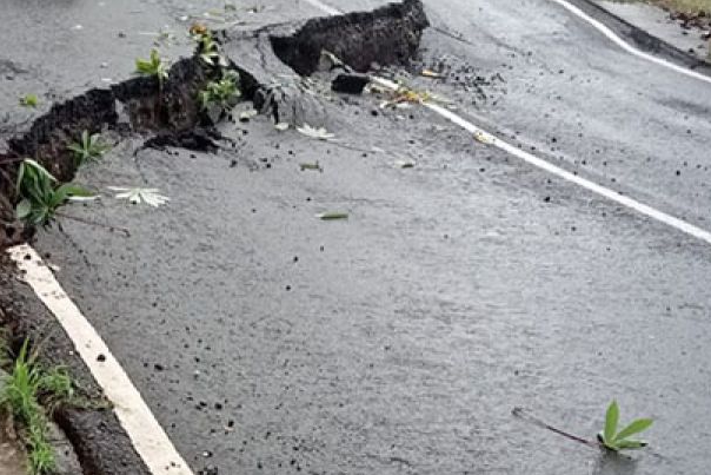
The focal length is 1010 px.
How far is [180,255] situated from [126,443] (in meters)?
1.56

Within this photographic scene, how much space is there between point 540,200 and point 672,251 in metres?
0.90

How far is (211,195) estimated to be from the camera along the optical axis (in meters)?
5.51

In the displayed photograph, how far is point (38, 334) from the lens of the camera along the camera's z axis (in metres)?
3.78

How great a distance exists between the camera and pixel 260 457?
11.0 feet

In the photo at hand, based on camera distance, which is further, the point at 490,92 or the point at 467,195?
the point at 490,92

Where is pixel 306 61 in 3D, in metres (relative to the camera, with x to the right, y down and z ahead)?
(-0.40, -1.45, 8.28)

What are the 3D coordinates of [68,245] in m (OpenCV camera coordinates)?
(-1.29, 0.04, 4.56)

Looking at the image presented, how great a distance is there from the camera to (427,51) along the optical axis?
32.2ft

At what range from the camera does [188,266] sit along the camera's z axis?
4.61 m

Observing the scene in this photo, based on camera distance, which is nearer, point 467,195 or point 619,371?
point 619,371

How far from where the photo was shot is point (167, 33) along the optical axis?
7.57 m

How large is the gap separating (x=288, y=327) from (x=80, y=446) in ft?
3.97

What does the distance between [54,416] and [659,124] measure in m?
6.14

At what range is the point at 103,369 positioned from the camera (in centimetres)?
365

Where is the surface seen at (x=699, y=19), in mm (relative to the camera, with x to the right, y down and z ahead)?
(4285, -2711, 12382)

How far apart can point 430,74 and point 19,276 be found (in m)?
5.52

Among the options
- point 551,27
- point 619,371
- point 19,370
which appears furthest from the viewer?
point 551,27

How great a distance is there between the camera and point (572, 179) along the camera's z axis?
6553 millimetres

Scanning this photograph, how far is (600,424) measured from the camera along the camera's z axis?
3.80 m

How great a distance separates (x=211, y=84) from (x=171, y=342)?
3235mm

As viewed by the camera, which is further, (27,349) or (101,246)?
(101,246)

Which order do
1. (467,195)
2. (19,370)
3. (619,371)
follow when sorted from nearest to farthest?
(19,370), (619,371), (467,195)
